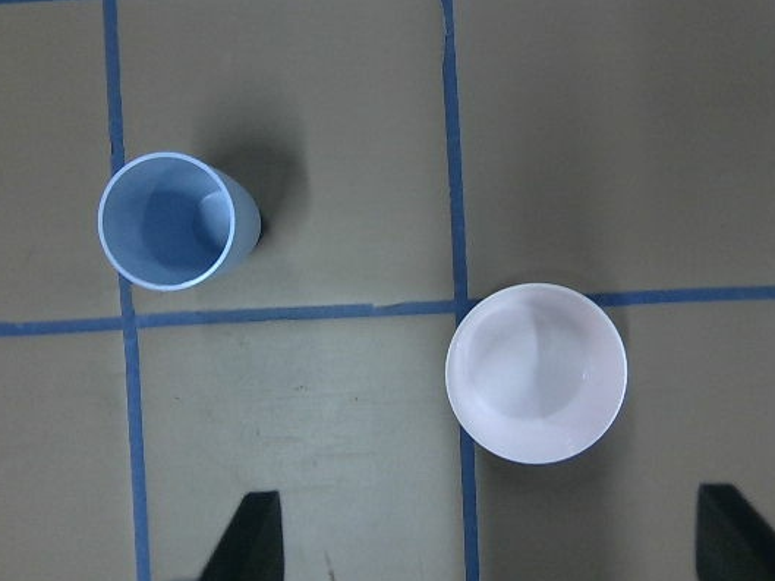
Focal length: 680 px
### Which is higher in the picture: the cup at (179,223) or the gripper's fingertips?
The cup at (179,223).

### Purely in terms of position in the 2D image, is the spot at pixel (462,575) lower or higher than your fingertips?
Lower.

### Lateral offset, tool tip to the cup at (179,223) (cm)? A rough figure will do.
19 centimeters to the left.

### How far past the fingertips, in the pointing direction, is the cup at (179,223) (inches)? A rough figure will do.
12 inches.

